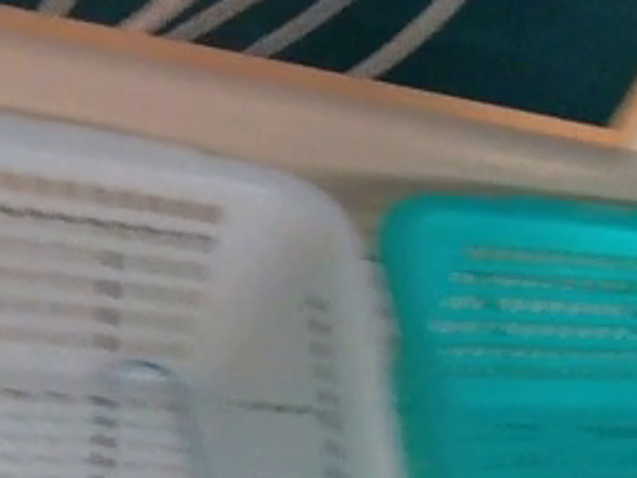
[request] From the camera's point of view, is point (239, 73) more than 0.2 m away? (yes/no)
[reply] yes
[request] Need depth of point (350, 137) from the camera.
[reply] I'd estimate 0.458 m.
[request] Let me know the depth of point (105, 149).
[reply] Roughly 0.374 m.
[request] Point (28, 330) — depth?
[reply] About 0.407 m from the camera.
[request] Can you tell how far point (263, 303) is from the camera?
[reply] I'd estimate 0.402 m.
[request] What's the distance to point (266, 412) from the camera position?
[reply] It's about 0.425 m away.
[request] Give the depth of point (355, 241) relative to the camera.
[reply] About 0.378 m.
